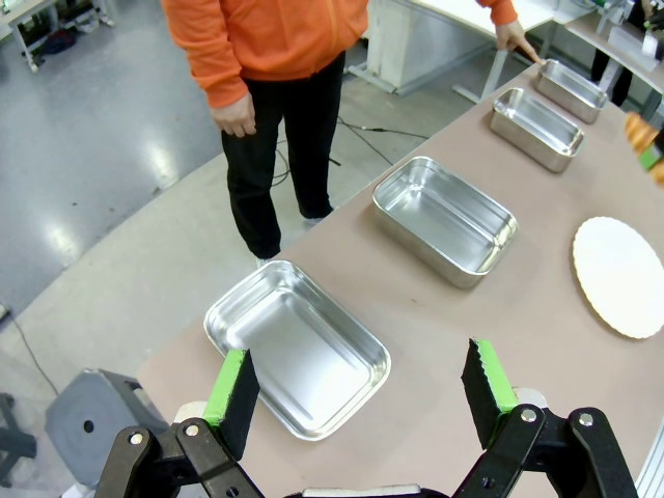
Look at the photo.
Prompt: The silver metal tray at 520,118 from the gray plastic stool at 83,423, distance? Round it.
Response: roughly 122 centimeters

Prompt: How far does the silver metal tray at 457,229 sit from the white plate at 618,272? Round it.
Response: roughly 30 centimeters

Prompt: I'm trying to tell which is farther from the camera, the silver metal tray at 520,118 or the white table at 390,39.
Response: the white table

